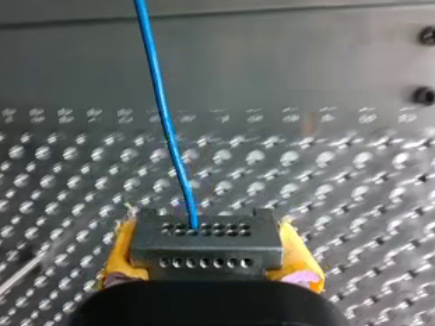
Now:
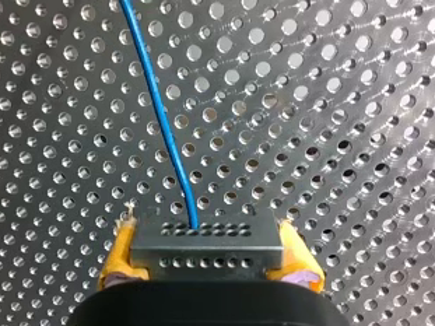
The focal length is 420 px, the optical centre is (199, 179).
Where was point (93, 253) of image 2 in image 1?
out of view
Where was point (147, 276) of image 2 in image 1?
moved
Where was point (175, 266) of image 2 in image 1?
moved
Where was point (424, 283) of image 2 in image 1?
out of view
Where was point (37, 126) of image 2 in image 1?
out of view
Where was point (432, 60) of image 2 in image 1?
out of view
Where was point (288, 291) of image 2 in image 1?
on the gripper
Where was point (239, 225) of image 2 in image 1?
on the gripper
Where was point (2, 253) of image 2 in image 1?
out of view
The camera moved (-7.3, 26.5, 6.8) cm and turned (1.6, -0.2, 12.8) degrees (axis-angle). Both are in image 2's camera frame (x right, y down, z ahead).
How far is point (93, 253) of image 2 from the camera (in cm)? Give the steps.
Match in image 1: out of view, so can't triangulate
Depth by eye: about 32.8 cm
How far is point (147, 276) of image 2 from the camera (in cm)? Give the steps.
Match in image 1: it moved, so can't triangulate
Depth by eye: about 11.4 cm
